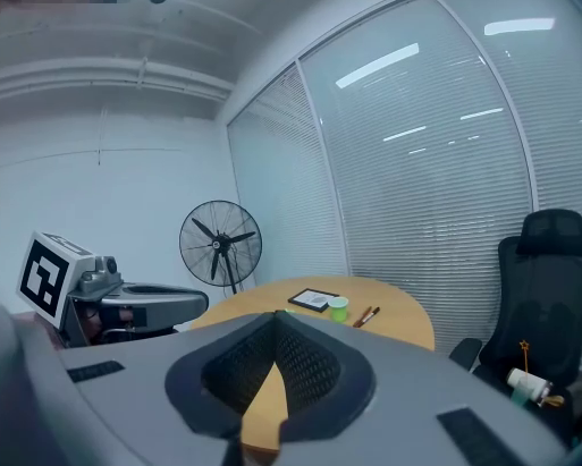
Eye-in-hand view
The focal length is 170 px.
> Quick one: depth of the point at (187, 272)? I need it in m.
1.49 m.
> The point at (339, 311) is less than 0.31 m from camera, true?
Nope.
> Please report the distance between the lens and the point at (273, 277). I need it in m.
1.65 m.
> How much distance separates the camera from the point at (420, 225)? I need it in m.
0.81 m.
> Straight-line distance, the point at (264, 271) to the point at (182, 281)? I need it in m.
0.83 m.
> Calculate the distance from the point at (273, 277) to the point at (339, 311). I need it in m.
1.13 m.
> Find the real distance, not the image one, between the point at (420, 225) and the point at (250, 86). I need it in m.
1.85 m.
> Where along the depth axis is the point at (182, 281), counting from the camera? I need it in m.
1.45 m.
